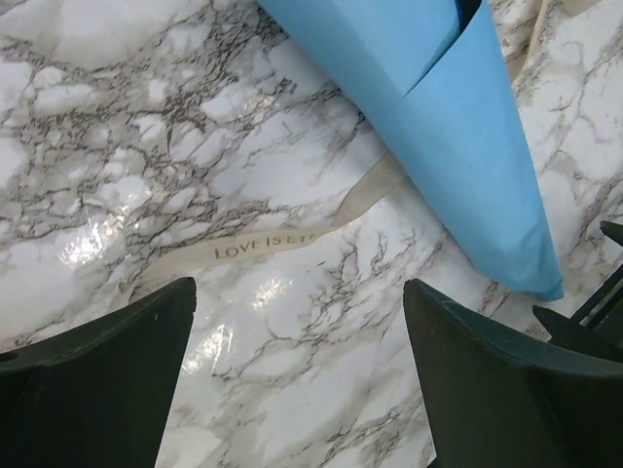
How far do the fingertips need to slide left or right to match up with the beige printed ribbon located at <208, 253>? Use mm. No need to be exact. left 69 millimeters
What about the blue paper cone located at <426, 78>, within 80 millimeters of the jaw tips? no
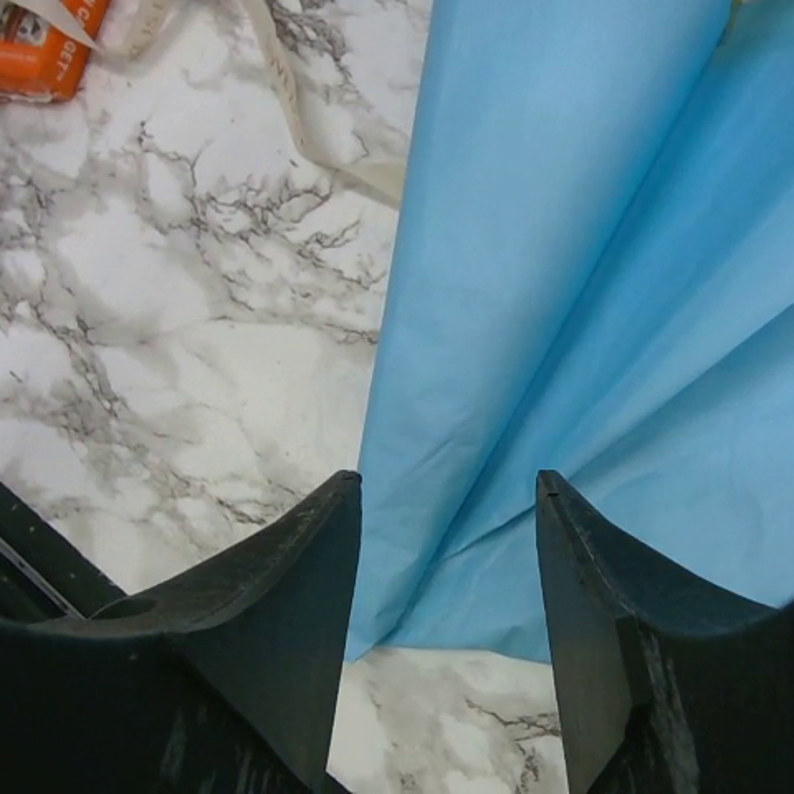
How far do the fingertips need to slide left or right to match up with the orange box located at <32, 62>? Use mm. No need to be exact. left 255 millimeters
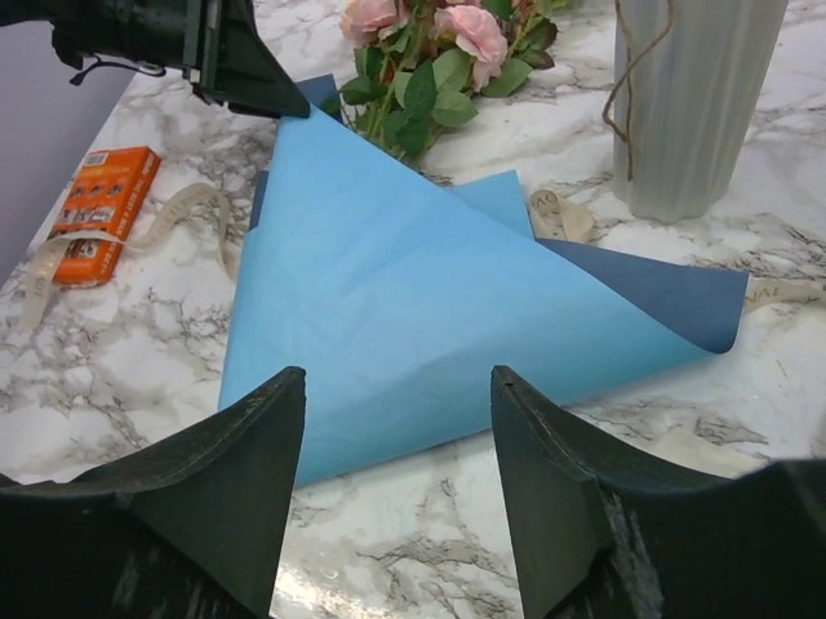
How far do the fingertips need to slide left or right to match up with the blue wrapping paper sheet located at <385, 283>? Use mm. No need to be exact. left 15 millimeters
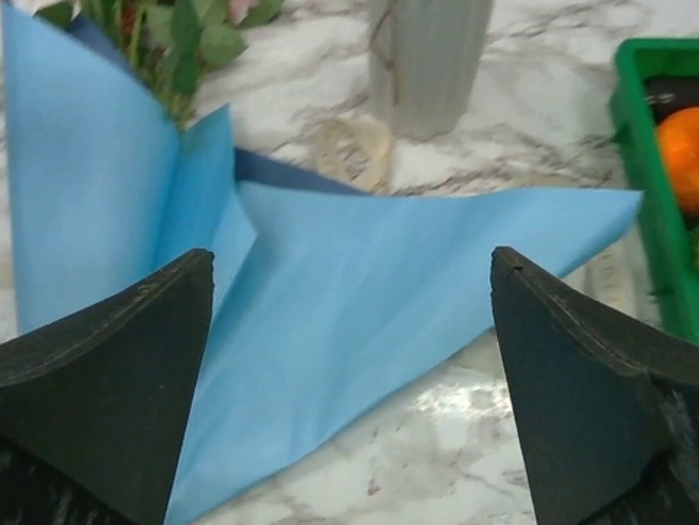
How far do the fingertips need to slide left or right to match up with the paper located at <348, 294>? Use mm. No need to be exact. left 9 millimeters
